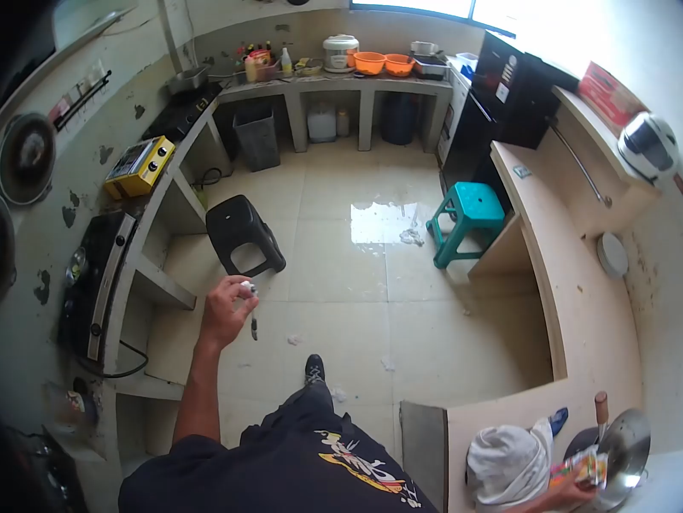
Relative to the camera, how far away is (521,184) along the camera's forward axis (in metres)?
0.967

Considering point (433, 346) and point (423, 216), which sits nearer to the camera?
point (433, 346)

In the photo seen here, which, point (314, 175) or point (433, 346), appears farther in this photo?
point (314, 175)

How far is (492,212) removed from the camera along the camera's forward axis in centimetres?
122.3

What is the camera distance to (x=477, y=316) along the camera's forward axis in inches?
54.31

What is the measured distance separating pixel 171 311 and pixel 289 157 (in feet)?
5.028

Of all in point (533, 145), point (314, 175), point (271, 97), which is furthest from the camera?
point (314, 175)

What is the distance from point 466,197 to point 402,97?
1.043m

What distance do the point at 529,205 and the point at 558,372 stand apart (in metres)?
0.712

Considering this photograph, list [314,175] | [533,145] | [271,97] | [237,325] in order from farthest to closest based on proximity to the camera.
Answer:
[314,175], [271,97], [533,145], [237,325]

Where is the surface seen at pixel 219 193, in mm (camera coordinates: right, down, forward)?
(-1014, -514, 1945)

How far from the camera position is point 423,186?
1.953 meters

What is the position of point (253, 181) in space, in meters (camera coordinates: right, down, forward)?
(-0.750, -0.622, 2.061)

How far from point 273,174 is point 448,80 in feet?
5.369

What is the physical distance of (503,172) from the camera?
105.6cm

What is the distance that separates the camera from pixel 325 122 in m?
2.119

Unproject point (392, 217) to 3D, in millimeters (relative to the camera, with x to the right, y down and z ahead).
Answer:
(355, -274, 1813)

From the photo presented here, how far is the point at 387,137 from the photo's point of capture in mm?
2158

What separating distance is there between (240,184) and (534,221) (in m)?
2.095

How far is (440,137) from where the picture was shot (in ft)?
6.280

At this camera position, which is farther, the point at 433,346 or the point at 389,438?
the point at 433,346

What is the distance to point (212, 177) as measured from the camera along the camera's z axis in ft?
6.015

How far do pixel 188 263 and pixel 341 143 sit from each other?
167.3cm
